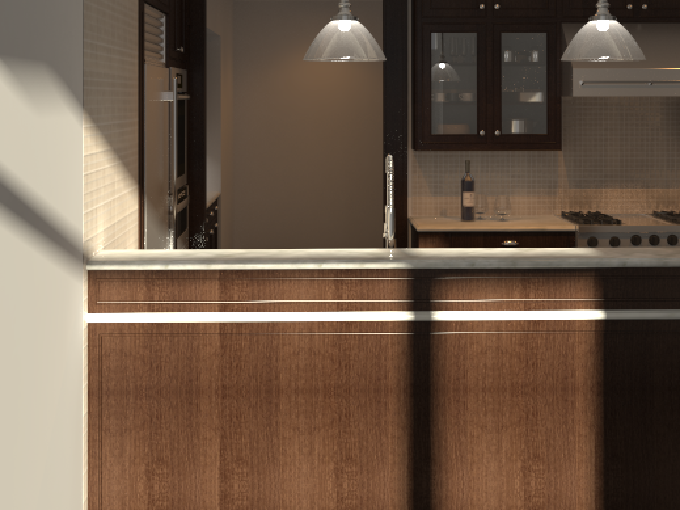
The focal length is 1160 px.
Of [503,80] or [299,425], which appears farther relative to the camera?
[503,80]

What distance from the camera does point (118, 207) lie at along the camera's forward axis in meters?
4.75

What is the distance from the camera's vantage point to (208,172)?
9.37 metres

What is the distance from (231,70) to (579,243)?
4.60m

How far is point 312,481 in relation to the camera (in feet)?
14.0

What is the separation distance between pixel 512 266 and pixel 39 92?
1.76m

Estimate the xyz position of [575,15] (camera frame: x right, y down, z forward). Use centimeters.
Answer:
(146, -147, 701)

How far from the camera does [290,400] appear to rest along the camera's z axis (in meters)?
4.21

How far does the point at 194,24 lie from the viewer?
7257 mm

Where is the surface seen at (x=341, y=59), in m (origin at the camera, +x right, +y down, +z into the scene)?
(0.01, -0.76, 4.47)

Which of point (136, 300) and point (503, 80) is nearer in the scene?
point (136, 300)

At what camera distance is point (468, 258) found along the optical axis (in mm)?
4155

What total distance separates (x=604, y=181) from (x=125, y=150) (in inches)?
145

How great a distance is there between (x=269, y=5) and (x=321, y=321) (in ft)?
23.2

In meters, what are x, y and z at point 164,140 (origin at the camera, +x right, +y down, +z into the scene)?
(-0.93, -0.60, 6.14)

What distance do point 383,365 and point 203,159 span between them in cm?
348

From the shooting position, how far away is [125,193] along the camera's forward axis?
16.1 ft

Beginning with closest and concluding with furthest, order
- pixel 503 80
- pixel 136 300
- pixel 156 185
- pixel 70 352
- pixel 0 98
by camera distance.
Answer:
pixel 0 98 → pixel 70 352 → pixel 136 300 → pixel 156 185 → pixel 503 80

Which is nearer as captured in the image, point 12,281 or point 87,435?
point 12,281

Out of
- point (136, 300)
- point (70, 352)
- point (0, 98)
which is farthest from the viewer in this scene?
point (136, 300)

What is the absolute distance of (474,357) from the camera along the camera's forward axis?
4208 millimetres

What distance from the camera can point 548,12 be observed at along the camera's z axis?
23.0 feet

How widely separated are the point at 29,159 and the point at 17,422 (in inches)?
28.1
